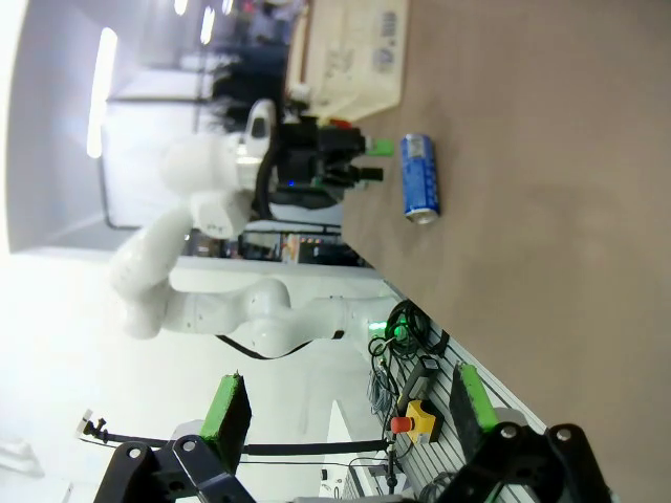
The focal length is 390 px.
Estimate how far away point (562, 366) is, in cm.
30.7
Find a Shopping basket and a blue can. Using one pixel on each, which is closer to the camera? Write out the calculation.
Shopping basket: at (362, 63), depth ≈ 68.6 cm
Blue can: at (419, 178), depth ≈ 55.7 cm
Compare the depths: 55.7 < 68.6
Closer: blue can
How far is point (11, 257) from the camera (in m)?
1.46
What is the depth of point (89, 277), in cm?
157.9
